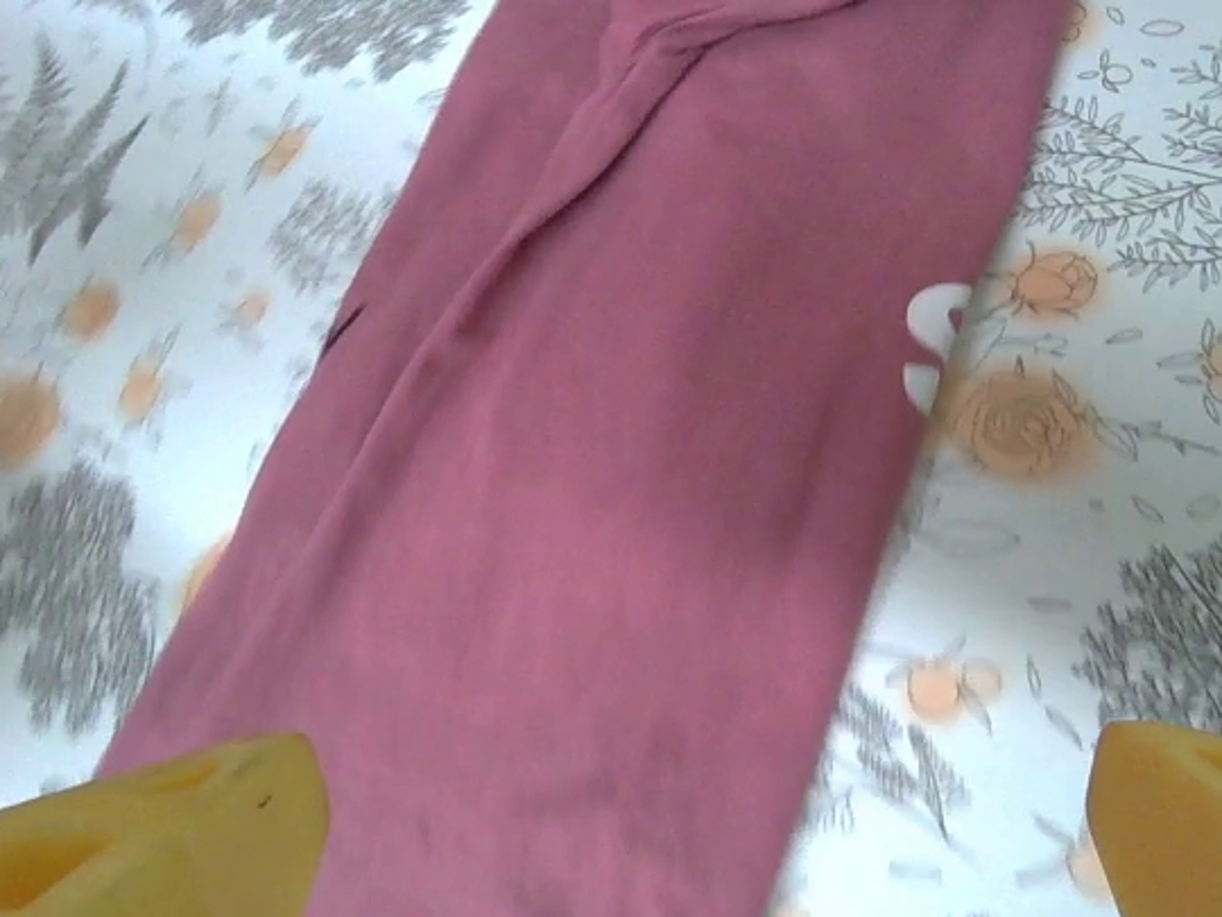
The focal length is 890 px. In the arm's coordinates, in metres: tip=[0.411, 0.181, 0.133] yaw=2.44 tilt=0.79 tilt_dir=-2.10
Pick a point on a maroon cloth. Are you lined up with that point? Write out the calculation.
Maroon cloth: pixel (546, 571)
Spot straight below the gripper: (790, 757)
Offset right in the picture: about -0.059 m
Offset up in the picture: about 0.045 m
Picture right, in the arm's axes = (cos(yaw), sin(yaw)) = (cos(2.44), sin(2.44)) = (-0.764, 0.645)
Picture up, in the arm's axes = (-sin(yaw), cos(yaw)) = (-0.645, -0.764)
Move = offset right * picture right + offset up * picture up = -0.059 * (-0.764, 0.645) + 0.045 * (-0.645, -0.764) = (0.016, -0.072) m
New position = tip + move = (0.411, 0.181) + (0.016, -0.072) = (0.427, 0.109) m
Distance to move = sqrt(0.016^2 + (-0.072)^2) = 0.074 m
Lined up (within 0.02 m)? 0.074 >= 0.02, so no
